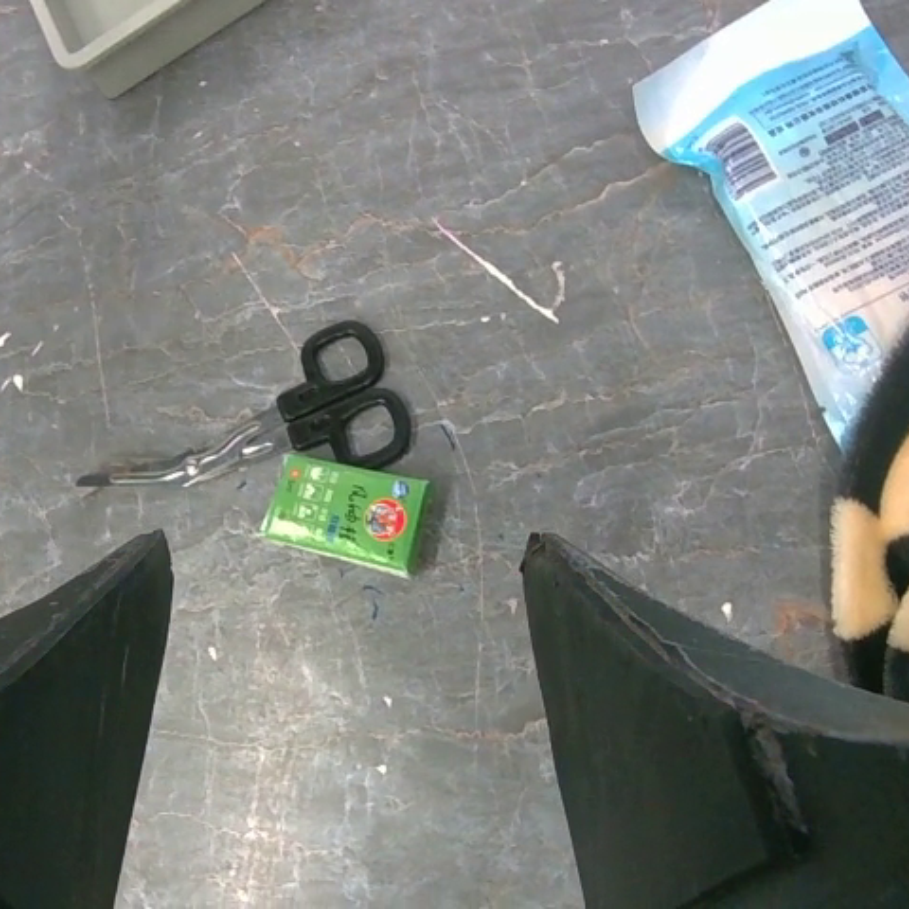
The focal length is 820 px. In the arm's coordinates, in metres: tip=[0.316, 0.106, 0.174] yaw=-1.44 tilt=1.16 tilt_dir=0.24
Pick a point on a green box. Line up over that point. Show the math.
Green box: at (347, 514)
Spot straight below the gripper: (465, 612)
Offset right in the picture ≈ -0.040 m
Offset up in the picture ≈ 0.034 m
Picture right, in the arm's axes = (cos(yaw), sin(yaw)) = (cos(-1.44), sin(-1.44)) = (0.130, -0.991)
Picture up, in the arm's axes = (-sin(yaw), cos(yaw)) = (0.991, 0.130)
Move = offset right * picture right + offset up * picture up = -0.040 * (0.130, -0.991) + 0.034 * (0.991, 0.130) = (0.028, 0.044) m
Goal = tip + move = (0.316, 0.106) + (0.028, 0.044) = (0.344, 0.150) m
Length of the move = sqrt(0.028^2 + 0.044^2) = 0.052 m
Lined up to begin with (within 0.02 m)? 0.052 >= 0.02, so no
